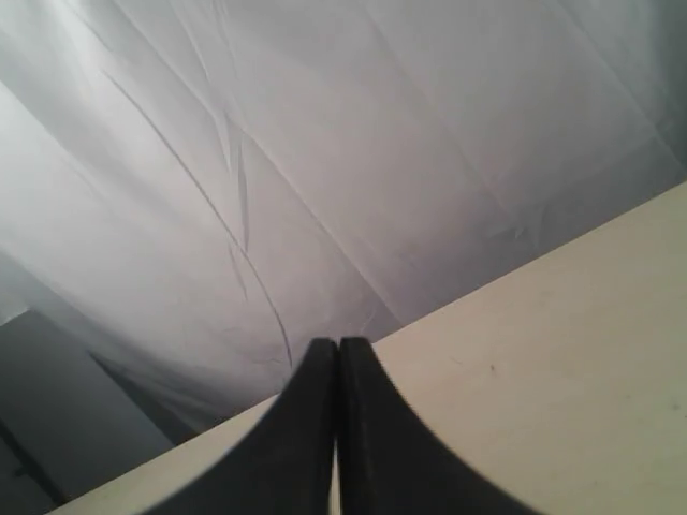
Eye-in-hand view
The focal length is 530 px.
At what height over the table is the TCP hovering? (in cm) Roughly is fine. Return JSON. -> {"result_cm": 25}
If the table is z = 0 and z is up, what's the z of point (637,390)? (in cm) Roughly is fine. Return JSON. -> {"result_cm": 0}
